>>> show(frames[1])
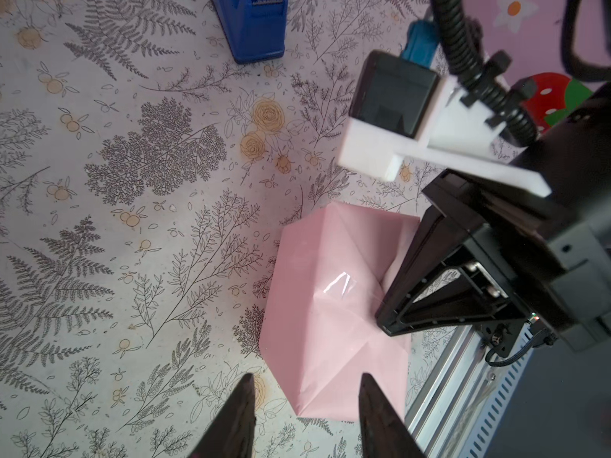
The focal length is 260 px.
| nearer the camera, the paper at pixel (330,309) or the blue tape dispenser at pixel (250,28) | The paper. |
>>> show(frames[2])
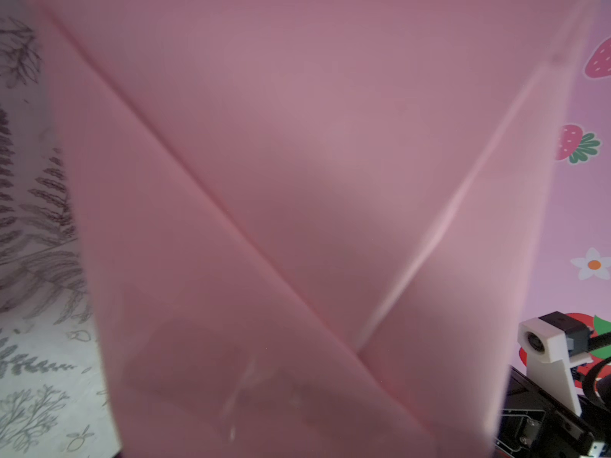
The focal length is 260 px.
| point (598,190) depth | 20.2 inches. |
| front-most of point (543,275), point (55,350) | Point (55,350). |
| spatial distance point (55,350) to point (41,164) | 2.9 inches. |
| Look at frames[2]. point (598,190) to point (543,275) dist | 7.4 inches. |
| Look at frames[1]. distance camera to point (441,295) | 6.6 inches. |
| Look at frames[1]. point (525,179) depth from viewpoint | 4.4 inches. |
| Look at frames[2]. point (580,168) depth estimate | 20.4 inches. |
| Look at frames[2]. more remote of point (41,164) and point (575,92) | Point (575,92). |
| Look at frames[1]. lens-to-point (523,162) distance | 5.1 inches. |
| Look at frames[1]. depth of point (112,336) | 9.3 inches. |
